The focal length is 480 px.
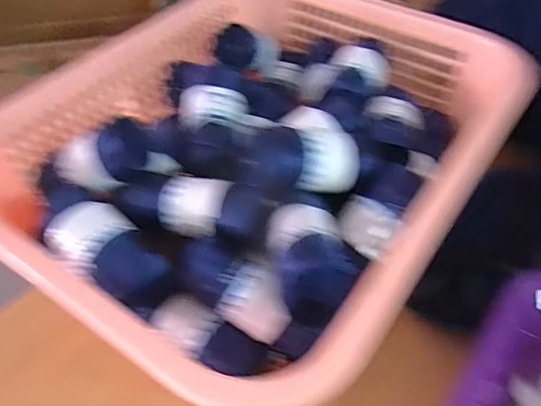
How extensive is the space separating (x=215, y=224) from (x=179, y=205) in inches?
1.08

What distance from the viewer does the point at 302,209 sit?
30.2 cm

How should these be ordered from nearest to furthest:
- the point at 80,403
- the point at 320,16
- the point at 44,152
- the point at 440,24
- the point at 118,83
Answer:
the point at 80,403 → the point at 44,152 → the point at 118,83 → the point at 440,24 → the point at 320,16

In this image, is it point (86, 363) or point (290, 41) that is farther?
point (290, 41)

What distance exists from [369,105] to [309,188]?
4.45 inches

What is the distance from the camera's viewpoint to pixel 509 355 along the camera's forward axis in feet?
1.02

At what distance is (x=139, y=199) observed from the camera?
1.124 feet

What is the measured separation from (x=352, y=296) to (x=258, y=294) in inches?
2.35

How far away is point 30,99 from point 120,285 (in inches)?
6.79

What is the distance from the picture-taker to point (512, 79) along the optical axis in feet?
1.21

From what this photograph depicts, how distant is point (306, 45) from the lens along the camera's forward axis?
52.2 centimetres

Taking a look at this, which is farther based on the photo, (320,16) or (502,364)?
(320,16)

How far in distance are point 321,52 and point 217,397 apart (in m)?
0.36

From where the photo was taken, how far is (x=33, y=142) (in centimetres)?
34.9

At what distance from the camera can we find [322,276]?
24.5 cm

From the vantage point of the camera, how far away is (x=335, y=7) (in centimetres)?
48.0

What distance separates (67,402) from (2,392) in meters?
0.04

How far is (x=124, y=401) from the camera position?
292 mm

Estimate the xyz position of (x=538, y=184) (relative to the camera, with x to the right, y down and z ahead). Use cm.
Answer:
(21.9, -1.5, 40.1)

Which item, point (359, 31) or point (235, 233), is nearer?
point (235, 233)

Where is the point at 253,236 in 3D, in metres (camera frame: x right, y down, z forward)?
(-0.011, 0.022, 0.306)

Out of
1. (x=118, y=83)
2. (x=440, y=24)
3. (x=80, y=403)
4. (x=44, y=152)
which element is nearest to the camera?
(x=80, y=403)

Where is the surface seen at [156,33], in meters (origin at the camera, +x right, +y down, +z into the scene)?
(-0.102, -0.151, 0.433)
